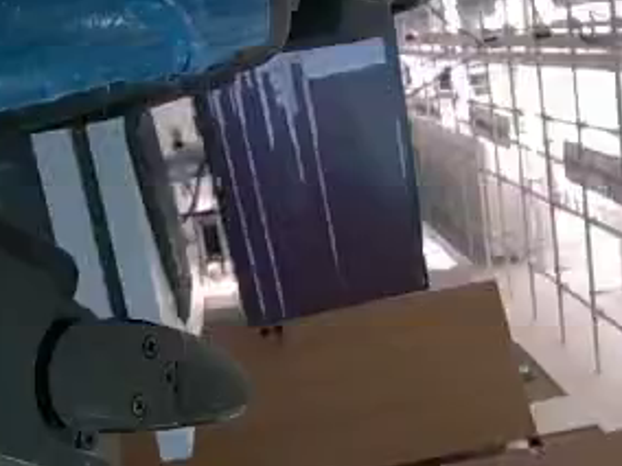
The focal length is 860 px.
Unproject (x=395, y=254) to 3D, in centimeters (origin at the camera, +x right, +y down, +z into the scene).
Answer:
(16.1, 4.3, 165.8)

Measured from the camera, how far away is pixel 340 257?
167.7 centimetres

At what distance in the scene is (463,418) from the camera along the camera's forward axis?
3450mm

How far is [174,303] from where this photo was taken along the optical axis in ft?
5.546

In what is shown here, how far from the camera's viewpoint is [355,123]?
1.582m

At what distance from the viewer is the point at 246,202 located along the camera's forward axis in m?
1.681

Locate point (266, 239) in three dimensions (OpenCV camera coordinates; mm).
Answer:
(-89, 14, 1703)

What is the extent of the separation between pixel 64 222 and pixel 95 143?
143 millimetres

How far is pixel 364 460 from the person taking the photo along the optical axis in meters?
3.366

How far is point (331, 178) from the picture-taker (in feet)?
5.350

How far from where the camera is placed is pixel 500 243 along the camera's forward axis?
4.682m

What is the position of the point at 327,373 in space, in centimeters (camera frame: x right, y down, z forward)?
(6.6, 57.1, 348.0)

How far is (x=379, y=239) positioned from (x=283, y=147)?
25.5 centimetres

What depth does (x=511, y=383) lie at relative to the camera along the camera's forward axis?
138.71 inches
